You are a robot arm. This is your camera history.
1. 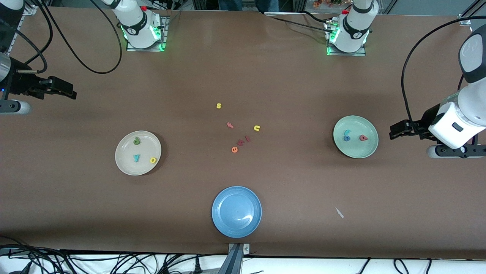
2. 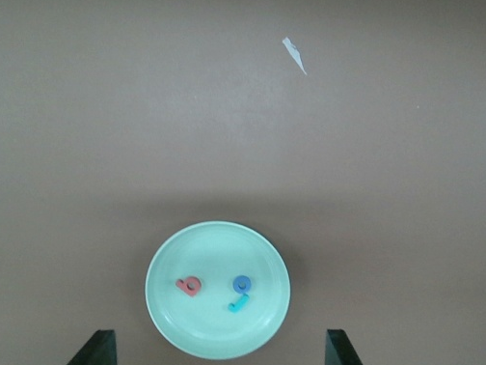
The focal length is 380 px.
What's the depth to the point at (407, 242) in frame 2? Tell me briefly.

Estimated at 53.0 centimeters.

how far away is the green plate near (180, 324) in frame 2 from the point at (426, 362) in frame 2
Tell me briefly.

37.6 centimeters

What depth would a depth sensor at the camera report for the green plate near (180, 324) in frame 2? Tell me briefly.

It's 52.4 centimeters away.

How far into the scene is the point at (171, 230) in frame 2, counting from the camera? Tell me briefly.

Roughly 52.2 centimeters from the viewpoint.

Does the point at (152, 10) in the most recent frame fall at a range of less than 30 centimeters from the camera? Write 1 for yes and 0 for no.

0

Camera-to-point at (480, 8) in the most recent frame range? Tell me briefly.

Looks like 50.3 centimeters.

